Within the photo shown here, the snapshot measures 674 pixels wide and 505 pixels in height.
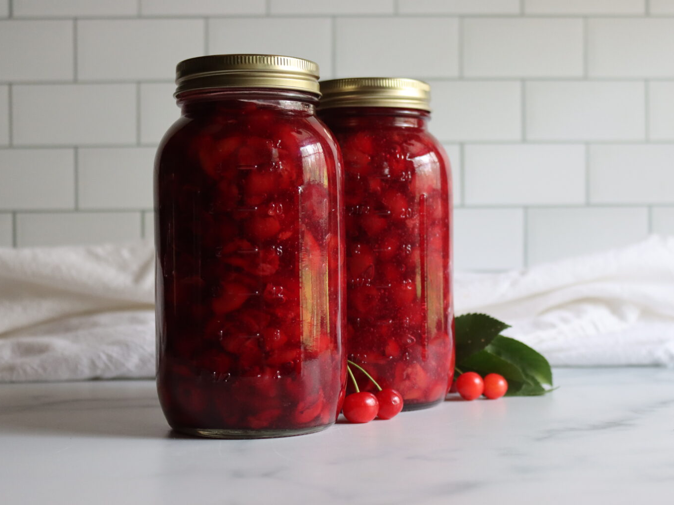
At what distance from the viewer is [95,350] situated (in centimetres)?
93

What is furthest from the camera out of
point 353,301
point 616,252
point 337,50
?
point 337,50

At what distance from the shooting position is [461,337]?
80cm

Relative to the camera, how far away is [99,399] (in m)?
0.80

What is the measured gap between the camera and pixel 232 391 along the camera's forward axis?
55 centimetres

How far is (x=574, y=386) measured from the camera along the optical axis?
2.76ft

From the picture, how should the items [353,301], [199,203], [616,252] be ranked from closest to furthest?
[199,203], [353,301], [616,252]

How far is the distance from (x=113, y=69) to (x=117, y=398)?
0.76 meters

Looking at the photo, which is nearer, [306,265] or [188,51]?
[306,265]

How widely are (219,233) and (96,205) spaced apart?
2.92ft

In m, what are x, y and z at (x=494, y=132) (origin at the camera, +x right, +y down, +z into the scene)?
(0.28, -0.22, 1.37)

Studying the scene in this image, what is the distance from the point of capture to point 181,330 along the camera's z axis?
0.57m

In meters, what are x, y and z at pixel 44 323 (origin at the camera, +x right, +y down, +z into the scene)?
(-0.39, 0.09, 1.03)

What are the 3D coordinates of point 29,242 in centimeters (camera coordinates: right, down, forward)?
(-55, -2, 137)

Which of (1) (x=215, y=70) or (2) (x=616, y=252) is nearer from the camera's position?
(1) (x=215, y=70)

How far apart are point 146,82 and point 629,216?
0.90m

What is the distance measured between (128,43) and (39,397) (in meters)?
0.76

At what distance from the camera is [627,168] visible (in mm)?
1382

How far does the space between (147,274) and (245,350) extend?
499mm

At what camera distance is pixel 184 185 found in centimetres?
56

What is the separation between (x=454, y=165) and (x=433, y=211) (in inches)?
27.4

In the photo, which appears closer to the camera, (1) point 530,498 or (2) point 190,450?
(1) point 530,498

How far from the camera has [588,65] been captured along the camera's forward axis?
4.50 ft
